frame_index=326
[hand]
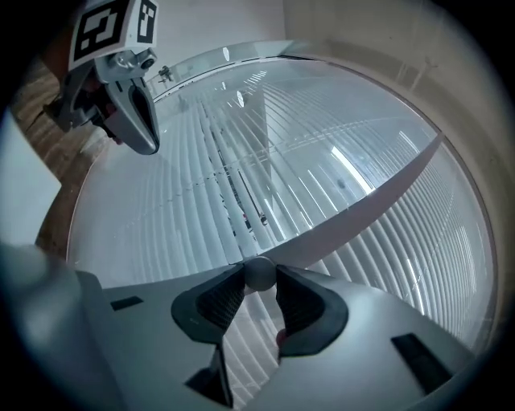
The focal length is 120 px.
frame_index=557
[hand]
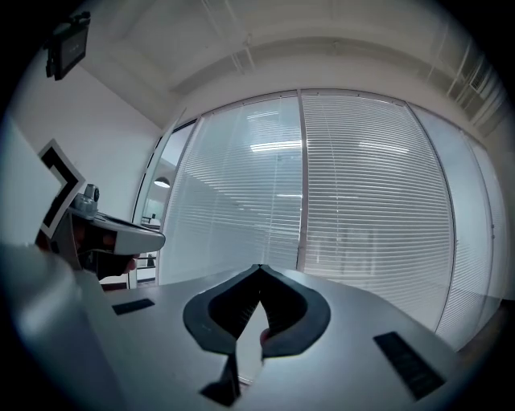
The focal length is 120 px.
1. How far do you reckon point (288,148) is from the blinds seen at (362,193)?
0.44 metres.
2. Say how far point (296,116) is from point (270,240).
0.78 metres.
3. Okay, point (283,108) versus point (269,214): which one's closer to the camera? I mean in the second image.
Point (269,214).
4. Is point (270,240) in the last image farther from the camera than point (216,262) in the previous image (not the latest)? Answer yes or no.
Yes.
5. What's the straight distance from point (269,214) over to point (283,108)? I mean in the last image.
0.77 metres.
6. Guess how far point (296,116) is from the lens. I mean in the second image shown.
0.68 metres.
